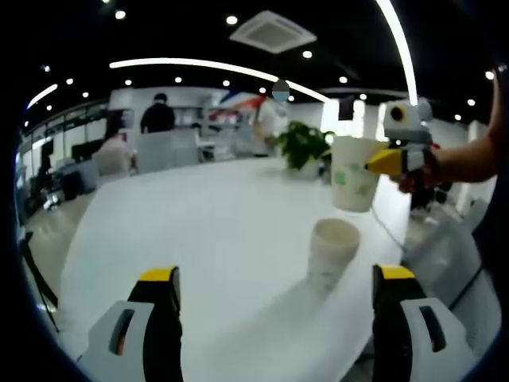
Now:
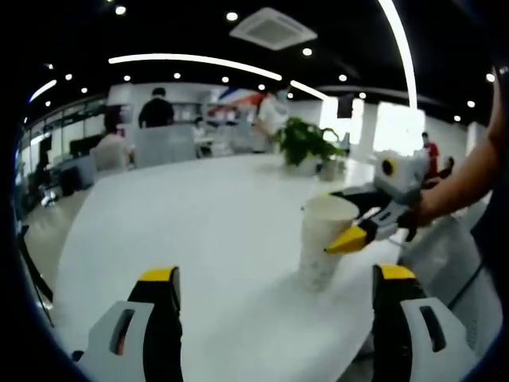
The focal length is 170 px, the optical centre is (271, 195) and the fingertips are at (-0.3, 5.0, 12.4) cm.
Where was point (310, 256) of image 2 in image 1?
[319, 264]
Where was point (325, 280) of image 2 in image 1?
[332, 286]
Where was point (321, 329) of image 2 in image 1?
[326, 334]
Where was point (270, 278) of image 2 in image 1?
[276, 284]
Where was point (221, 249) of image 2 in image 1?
[225, 254]
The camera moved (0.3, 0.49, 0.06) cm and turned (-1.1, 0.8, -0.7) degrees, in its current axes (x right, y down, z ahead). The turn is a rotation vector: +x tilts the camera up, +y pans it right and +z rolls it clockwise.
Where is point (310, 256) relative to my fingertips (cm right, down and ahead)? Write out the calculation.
In image 1: (319, 264)
Lens distortion: small
Without the rotation = (319, 264) rotated by (1.1, -0.8, 0.7) degrees = (315, 261)
Disparity in x = 315 - 310 = 5 px, too small to triangulate
Depth by eye ~ 20.8 cm
Right of the camera ~ 5.1 cm
Down from the camera ~ 8.0 cm
From the fingertips = (right, down, depth) - fingertips = (5.1, 8.0, 20.8) - (-0.3, 5.0, 12.4) = (5.4, 3.0, 8.4) cm
If I closed now, would that point be between the fingertips? no
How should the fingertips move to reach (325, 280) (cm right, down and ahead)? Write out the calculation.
In image 1: (332, 286)
Lens distortion: too large to triangulate
Depth by eye ~ 21.9 cm
Right of the camera ~ 8.0 cm
Down from the camera ~ 12.5 cm
From the fingertips = (right, down, depth) - fingertips = (8.0, 12.5, 21.9) - (-0.3, 5.0, 12.4) = (8.3, 7.5, 9.5) cm
If I closed now, would that point be between the fingertips? no
